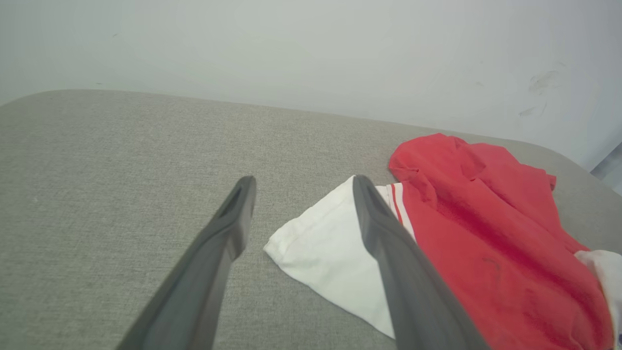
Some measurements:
measured depth of the flat sleeve near (324, 248) - 21.2 centimeters
Distance (the flat sleeve near (324, 248), the garment near (485, 233)) - 16.2 centimeters
camera depth of the garment near (485, 233) - 23.7 centimeters
farther target (the point at (276, 201), the point at (467, 7)) - the point at (467, 7)
